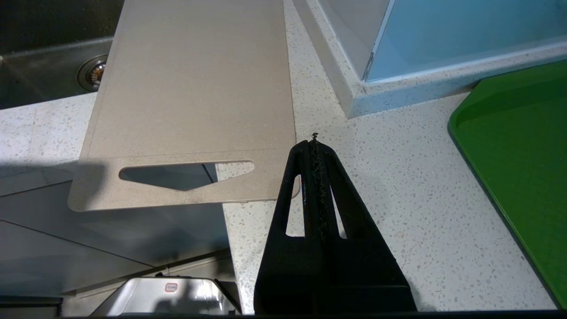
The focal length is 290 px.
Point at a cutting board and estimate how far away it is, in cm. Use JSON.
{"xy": [195, 88], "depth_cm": 38.2}
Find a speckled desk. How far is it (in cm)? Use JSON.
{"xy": [398, 199], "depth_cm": 31.6}
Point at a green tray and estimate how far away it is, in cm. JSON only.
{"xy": [522, 154], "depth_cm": 34.5}
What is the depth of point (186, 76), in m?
0.39
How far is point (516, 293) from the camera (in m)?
0.27
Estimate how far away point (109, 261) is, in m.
0.78
